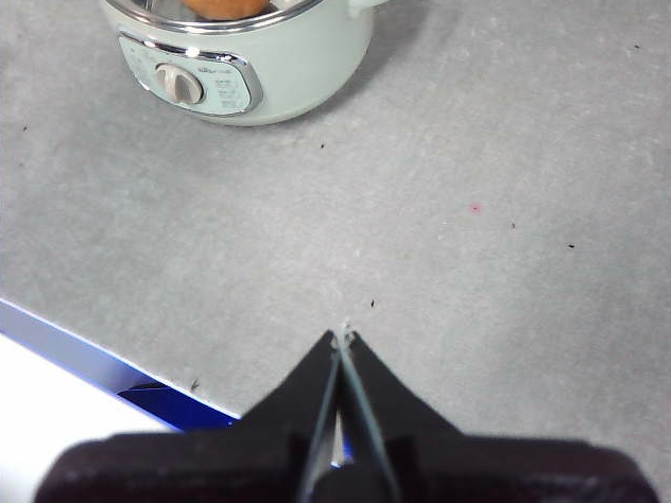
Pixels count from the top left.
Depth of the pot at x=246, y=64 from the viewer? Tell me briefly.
I'd say 38 centimeters.
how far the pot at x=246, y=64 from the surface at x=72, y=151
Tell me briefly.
About 22 centimeters apart.
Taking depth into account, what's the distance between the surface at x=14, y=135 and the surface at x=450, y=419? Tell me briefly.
The distance is about 50 centimeters.
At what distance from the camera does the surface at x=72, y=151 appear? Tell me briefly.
Around 48 centimeters.
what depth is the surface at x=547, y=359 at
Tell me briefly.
39 centimeters or so.
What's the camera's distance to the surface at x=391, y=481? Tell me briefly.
I'd say 7 centimeters.
